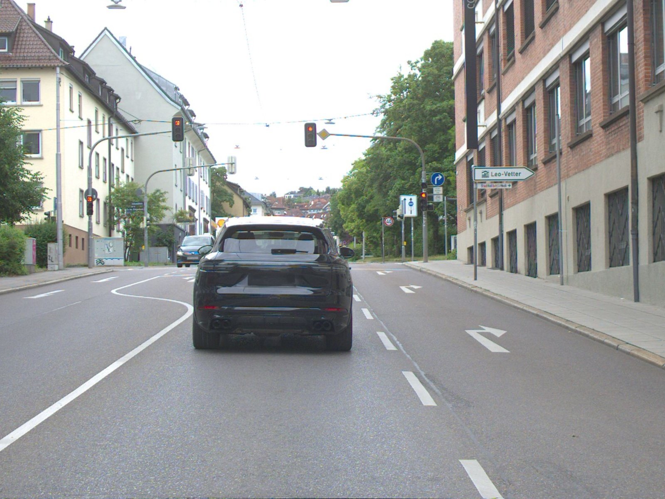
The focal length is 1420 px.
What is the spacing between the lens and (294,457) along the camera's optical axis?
31.3 feet

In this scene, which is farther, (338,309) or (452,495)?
(338,309)

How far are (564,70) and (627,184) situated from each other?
789cm

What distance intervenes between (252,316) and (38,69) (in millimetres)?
65541

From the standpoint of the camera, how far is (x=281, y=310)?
16.6 meters

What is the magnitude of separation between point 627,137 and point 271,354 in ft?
47.3

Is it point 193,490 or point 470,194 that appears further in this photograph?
point 470,194

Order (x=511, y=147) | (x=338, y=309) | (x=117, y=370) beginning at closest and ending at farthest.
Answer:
1. (x=117, y=370)
2. (x=338, y=309)
3. (x=511, y=147)

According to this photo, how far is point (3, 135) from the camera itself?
58.5 metres

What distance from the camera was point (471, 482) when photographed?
874cm

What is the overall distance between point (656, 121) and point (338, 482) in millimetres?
19729

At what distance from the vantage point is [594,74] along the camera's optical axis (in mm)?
34596

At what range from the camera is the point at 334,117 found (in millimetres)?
61529

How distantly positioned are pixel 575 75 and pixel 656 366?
19298 mm

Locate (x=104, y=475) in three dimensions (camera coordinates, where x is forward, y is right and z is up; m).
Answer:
(8.87, -1.42, -1.40)

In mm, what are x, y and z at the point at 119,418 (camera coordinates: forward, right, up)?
(11526, -1721, -1355)

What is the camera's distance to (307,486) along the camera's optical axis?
851 centimetres

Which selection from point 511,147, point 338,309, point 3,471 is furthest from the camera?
point 511,147

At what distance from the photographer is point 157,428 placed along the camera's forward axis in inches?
434

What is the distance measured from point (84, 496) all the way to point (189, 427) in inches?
114

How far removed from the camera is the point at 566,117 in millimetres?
38584

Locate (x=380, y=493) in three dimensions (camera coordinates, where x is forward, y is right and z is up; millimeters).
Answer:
(8380, 283, -1424)

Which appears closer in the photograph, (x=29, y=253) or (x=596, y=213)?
(x=596, y=213)
